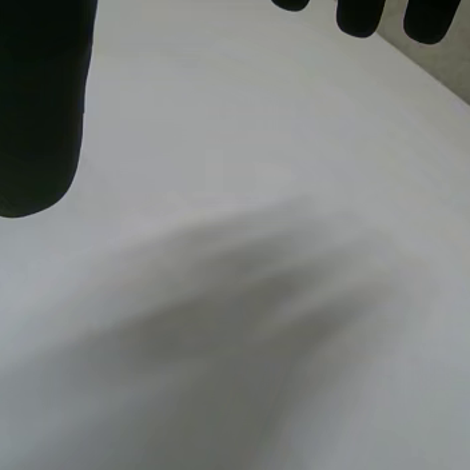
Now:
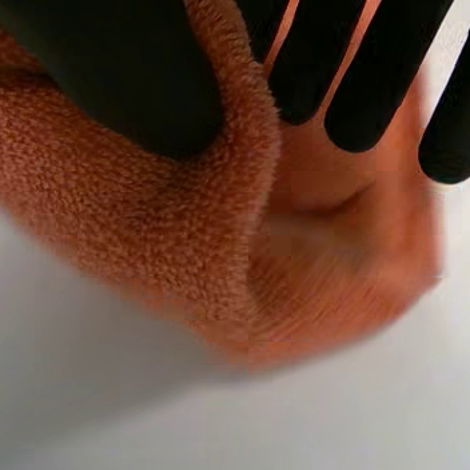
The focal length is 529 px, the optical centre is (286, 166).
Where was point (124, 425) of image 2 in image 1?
out of view
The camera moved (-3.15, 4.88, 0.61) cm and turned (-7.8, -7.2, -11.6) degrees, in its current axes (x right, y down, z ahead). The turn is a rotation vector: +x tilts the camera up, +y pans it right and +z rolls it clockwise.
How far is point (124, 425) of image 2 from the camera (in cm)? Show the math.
Match in image 1: out of view, so can't triangulate
Depth by eye ≈ 11.4 cm
